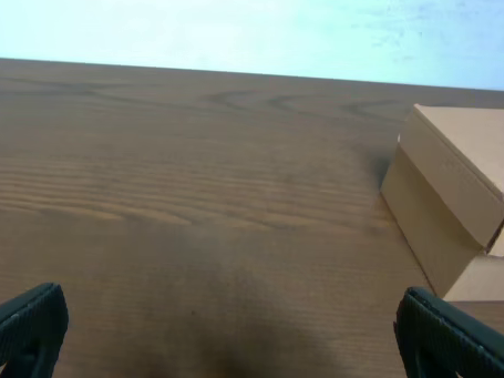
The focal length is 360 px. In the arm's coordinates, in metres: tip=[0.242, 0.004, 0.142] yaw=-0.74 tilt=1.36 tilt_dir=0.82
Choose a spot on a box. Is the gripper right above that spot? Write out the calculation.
Box: pixel (482, 185)
Going straight down, the gripper lands: below the picture
Gap right in the picture ~ 0.166 m
Gap up in the picture ~ 0.124 m
Picture right, in the arm's axes = (cos(yaw), sin(yaw)) = (cos(-0.74), sin(-0.74)) = (0.738, -0.674)
Picture up, in the arm's axes = (-sin(yaw), cos(yaw)) = (0.674, 0.738)
Move = gap right * picture right + gap up * picture up = 0.166 * (0.738, -0.674) + 0.124 * (0.674, 0.738) = (0.206, -0.020) m
Target = tip + move = (0.242, 0.004) + (0.206, -0.020) = (0.448, -0.016) m
Distance to move = sqrt(0.206**2 + (-0.020)**2) = 0.207 m
Lined up (within 0.02 m)? 0.207 >= 0.02, so no
